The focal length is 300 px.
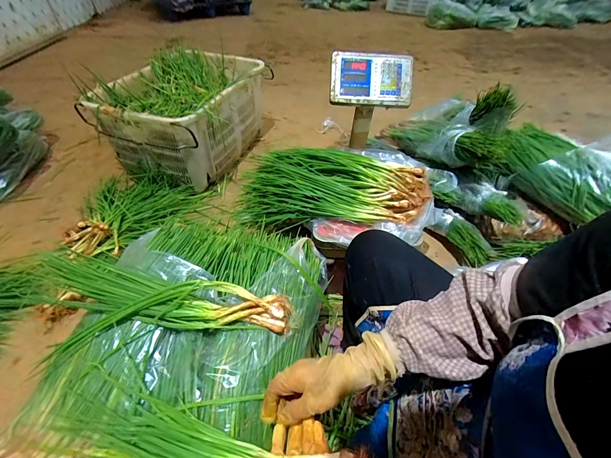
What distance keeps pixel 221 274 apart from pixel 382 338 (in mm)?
359

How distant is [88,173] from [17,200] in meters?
0.274

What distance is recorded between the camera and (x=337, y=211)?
2.641 feet

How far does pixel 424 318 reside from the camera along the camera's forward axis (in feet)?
1.204

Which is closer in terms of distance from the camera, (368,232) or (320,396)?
(320,396)

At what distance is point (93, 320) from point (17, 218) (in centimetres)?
95.9

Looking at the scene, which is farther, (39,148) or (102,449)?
(39,148)

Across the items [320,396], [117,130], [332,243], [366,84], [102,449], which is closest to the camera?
[320,396]

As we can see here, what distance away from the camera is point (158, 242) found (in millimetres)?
630

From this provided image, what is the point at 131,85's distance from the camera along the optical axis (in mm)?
1226

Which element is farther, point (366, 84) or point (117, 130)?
point (117, 130)

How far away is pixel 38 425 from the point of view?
1.547 feet

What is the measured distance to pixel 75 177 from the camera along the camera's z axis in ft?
4.421

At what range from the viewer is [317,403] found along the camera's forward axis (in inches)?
14.13

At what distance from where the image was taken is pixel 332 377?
365mm

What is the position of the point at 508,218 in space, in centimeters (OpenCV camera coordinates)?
(59.1, -3.0, 87.4)

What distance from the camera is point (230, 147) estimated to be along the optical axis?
126.1 centimetres

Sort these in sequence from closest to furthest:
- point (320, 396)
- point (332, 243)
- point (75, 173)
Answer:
point (320, 396) → point (332, 243) → point (75, 173)

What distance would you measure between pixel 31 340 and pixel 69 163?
36.34 inches

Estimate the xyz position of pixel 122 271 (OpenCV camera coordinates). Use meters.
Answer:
(-0.352, 0.082, 0.577)

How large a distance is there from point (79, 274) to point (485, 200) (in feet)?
3.484

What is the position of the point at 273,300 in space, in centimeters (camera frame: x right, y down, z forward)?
(-5.7, 12.7, 53.2)

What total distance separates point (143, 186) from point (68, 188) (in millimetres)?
357
